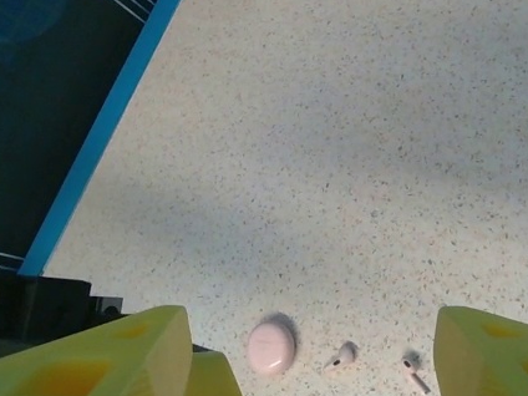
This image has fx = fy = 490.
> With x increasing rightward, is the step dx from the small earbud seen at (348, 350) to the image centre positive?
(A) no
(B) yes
A
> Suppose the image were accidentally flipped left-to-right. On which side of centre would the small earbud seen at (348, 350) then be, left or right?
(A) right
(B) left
B
